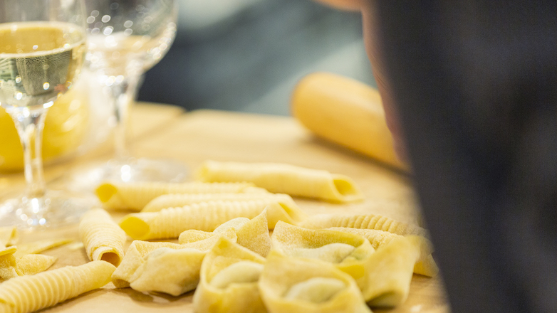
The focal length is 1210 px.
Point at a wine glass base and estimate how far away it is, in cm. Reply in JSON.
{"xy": [35, 212], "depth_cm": 69.2}
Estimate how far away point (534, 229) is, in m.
0.413
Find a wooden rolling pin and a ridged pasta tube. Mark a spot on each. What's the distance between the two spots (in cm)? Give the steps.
Wooden rolling pin: at (345, 115), depth ≈ 80.7 cm
Ridged pasta tube: at (204, 218), depth ≈ 62.7 cm
Difference in the image plane ≈ 11.9 cm
Depth difference = 80.7 − 62.7 = 18.0 cm
Total distance = √(difference in the image plane² + depth difference²) = √(11.9² + 18.0²) = 21.6 cm
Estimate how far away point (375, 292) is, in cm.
53.5
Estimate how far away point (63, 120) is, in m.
0.785
